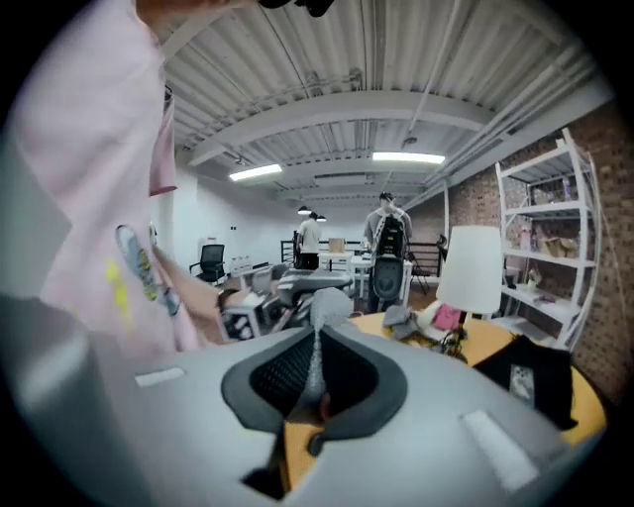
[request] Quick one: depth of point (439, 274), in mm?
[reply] 3196 millimetres.
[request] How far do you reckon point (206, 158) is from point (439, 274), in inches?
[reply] 232.0 inches.
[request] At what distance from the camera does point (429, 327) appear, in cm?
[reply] 42.7 centimetres.
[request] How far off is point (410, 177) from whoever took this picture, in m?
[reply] 3.437 metres.
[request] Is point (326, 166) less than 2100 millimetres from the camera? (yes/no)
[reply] No.
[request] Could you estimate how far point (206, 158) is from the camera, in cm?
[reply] 219.5 centimetres.
